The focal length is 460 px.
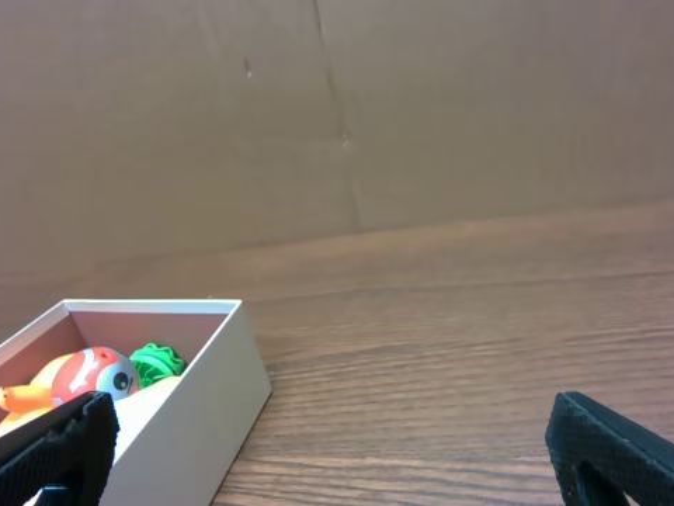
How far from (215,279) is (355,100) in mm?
289

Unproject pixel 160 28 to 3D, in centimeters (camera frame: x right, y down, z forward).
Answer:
(-21.6, -27.5, 54.9)

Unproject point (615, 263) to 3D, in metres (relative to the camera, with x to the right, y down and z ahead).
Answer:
(0.274, 0.010, 0.452)

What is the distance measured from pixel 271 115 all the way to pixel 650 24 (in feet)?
1.400

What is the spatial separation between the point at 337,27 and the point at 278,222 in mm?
266

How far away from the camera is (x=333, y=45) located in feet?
1.740

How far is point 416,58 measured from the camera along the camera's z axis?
1.718ft

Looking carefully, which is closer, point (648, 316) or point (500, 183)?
point (648, 316)

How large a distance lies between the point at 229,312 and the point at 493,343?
21.9 cm

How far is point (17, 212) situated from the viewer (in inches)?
28.16

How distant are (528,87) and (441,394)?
37.0 centimetres

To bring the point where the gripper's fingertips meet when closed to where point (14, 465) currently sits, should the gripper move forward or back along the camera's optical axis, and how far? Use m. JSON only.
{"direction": "back", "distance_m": 0.028}

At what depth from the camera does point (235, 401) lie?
324 mm

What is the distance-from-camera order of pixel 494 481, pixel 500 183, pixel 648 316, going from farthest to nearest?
1. pixel 500 183
2. pixel 648 316
3. pixel 494 481

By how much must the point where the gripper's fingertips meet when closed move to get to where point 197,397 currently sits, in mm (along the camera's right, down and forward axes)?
(-85, 55, 187)

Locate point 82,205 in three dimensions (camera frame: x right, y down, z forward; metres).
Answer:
(-0.394, -0.073, 0.690)

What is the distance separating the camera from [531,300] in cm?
42.5

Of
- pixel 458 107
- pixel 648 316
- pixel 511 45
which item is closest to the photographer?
pixel 648 316

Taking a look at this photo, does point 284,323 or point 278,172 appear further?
point 278,172

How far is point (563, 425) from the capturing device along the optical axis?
89 millimetres

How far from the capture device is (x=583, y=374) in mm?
334

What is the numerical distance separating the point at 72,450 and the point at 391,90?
53.0cm

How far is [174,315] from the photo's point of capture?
1.220ft

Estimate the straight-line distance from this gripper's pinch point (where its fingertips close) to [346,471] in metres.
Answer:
0.232

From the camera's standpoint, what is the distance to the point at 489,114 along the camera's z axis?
540 millimetres

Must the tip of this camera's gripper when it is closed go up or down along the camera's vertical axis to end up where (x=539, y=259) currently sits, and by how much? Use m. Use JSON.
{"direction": "up", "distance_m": 0.028}

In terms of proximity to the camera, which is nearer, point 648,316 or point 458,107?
point 648,316
